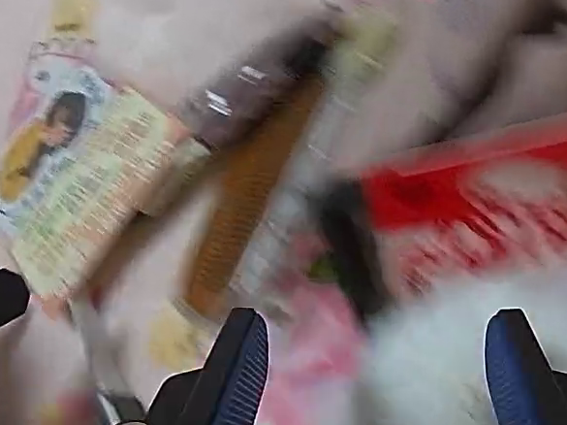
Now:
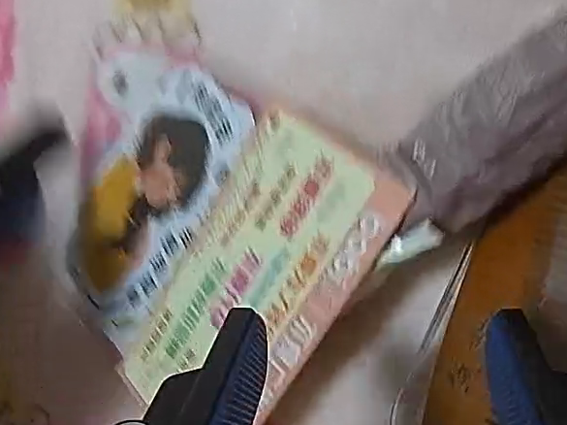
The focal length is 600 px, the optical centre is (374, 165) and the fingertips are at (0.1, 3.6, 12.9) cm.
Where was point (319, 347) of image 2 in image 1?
[133, 220]
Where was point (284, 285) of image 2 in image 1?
[113, 183]
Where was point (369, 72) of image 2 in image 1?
[182, 65]
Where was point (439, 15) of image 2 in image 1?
[225, 33]
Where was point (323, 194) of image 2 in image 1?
[140, 131]
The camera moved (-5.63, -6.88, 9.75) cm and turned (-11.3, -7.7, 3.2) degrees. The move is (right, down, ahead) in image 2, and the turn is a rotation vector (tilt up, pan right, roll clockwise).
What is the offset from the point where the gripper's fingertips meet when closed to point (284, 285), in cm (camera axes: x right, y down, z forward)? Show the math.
In image 1: (113, 183)
Lens distortion: large, but it has little effect on this depth
Without the rotation = (113, 183) rotated by (11.3, 7.7, -3.2) degrees = (200, 78)
Shift in y = 78 - 285 = -207 px
Pixels from centre = 78 - 165 = -87 px
Depth = (focal length × move down - pixels from centre × move ahead) / shift = (600 × (-6.88) - (-87) × 9.75) / (-207) = (-4128 - (-848.25)) / (-207) = -3279.75 / (-207) = 15.8 cm
Right of the camera = (x - centre x) × depth / focal length = (284 - 374) × 15.8 / 600 = -2.4 cm
Down from the camera = (y - centre y) × depth / focal length = (285 - 165) × 15.8 / 600 = 3.2 cm
From the fingertips = (right, down, depth) - fingertips = (-2.4, 3.2, 15.8) - (0.1, 3.6, 12.9) = (-2.5, -0.4, 2.9) cm
If I closed now, would that point be between the fingertips? no
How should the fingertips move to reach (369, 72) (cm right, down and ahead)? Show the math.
In image 1: (182, 65)
Lens distortion: small
Without the rotation = (182, 65) rotated by (11.3, 7.7, -3.2) degrees = (252, -48)
Shift in y = -48 - 72 = -120 px
Pixels from centre = -48 - 165 = -213 px
Depth = (focal length × move down - pixels from centre × move ahead) / shift = (600 × (-6.88) - (-213) × 9.75) / (-120) = (-4128 - (-2076.75)) / (-120) = -2051.25 / (-120) = 17.1 cm
Right of the camera = (x - centre x) × depth / focal length = (369 - 374) × 17.1 / 600 = -0.1 cm
Down from the camera = (y - centre y) × depth / focal length = (72 - 165) × 17.1 / 600 = -2.7 cm
From the fingertips = (right, down, depth) - fingertips = (-0.1, -2.7, 17.1) - (0.1, 3.6, 12.9) = (-0.2, -6.3, 4.2) cm
If I closed now, would that point be between the fingertips? no
